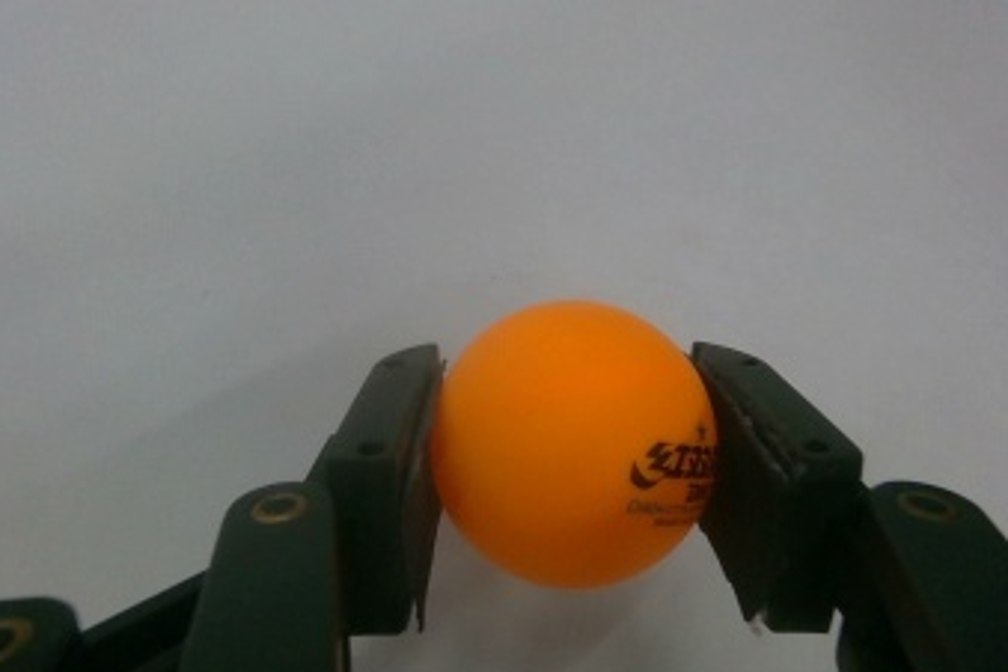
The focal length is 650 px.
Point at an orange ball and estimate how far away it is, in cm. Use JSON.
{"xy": [575, 429], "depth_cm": 6.7}
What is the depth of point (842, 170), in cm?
18.5
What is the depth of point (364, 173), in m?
0.156
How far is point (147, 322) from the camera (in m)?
0.131
